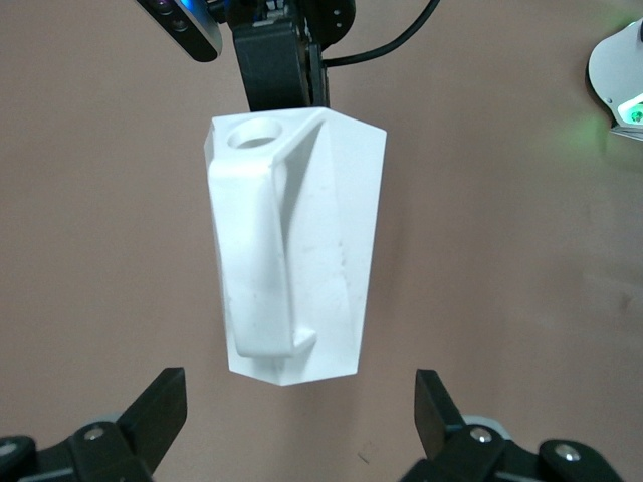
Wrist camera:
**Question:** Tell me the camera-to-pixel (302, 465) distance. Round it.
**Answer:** Estimated at 20 in.

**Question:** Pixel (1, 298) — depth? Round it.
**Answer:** Close to 20 in.

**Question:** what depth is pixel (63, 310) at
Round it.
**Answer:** Approximately 20 in.

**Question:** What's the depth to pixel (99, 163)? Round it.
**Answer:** Its depth is about 21 in.

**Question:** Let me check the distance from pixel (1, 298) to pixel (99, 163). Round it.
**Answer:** It's about 9 in.

